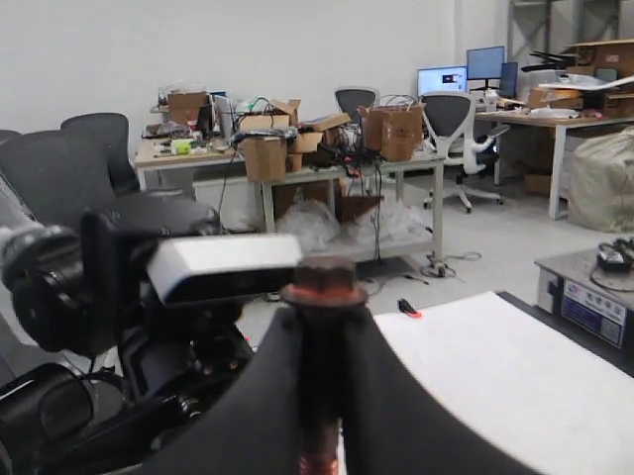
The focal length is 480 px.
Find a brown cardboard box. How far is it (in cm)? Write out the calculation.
Location: (264, 153)
Edges: (264, 138), (264, 181)
Span in pixels = 181 - 138 = 43 px
Physical span ≈ 19.1 cm
Distance = focal length × physical span / span in pixels = 480 × 19.1 / 43 = 213.2 cm
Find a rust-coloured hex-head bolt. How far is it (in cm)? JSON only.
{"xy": [324, 282], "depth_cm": 10.7}
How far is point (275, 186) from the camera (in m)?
2.507
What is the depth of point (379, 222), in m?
2.534
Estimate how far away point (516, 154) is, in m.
3.599
